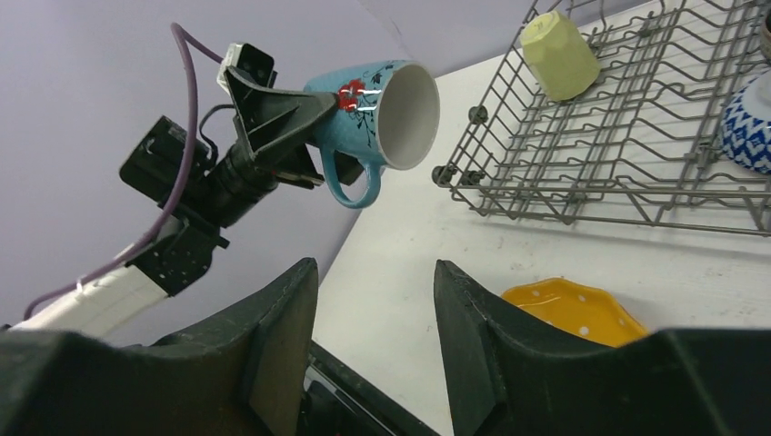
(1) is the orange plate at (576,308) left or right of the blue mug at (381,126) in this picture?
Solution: right
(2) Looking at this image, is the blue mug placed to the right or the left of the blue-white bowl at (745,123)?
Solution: left
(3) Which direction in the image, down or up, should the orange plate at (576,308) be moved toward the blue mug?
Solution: up
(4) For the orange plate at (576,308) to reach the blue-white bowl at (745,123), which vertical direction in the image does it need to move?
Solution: up
